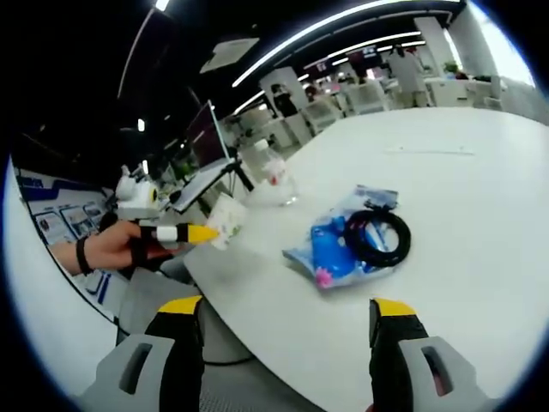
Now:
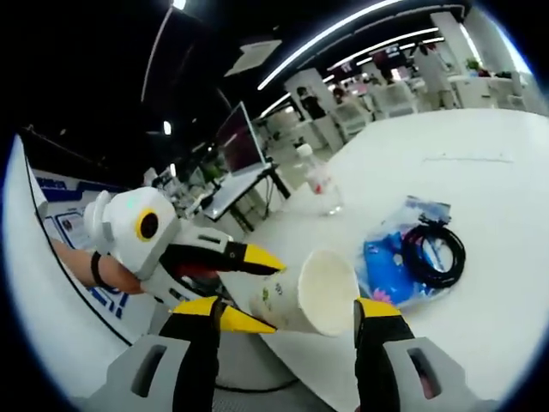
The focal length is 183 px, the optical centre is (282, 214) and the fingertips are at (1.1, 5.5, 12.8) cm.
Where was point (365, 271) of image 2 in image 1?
[311, 252]
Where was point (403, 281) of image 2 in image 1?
[345, 260]
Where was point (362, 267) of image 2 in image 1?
[309, 249]
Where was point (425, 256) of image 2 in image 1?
[367, 238]
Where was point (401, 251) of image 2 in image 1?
[344, 233]
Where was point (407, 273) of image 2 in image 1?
[349, 253]
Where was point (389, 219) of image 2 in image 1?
[337, 206]
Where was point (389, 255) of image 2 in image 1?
[333, 237]
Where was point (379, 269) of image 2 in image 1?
[324, 250]
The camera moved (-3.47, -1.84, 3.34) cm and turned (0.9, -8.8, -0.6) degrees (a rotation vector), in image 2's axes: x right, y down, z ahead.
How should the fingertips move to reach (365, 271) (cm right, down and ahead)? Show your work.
Same point in image 1: (311, 252)
Lens distortion: too large to triangulate
Estimated depth: about 24.6 cm
Right of the camera: about 12.5 cm
Down from the camera: about 8.5 cm
From the fingertips = (right, down, depth) - fingertips = (12.5, 8.5, 24.6) - (1.1, 5.5, 12.8) = (11.4, 3.0, 11.8) cm
If I closed now, would that point be between the fingertips? no
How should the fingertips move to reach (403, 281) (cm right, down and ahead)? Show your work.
Same point in image 1: (345, 260)
Lens distortion: too large to triangulate
Estimated depth: about 18.8 cm
Right of the camera: about 15.6 cm
Down from the camera: about 8.6 cm
From the fingertips = (right, down, depth) - fingertips = (15.6, 8.6, 18.8) - (1.1, 5.5, 12.8) = (14.5, 3.1, 6.0) cm
If I closed now, would that point be between the fingertips? no
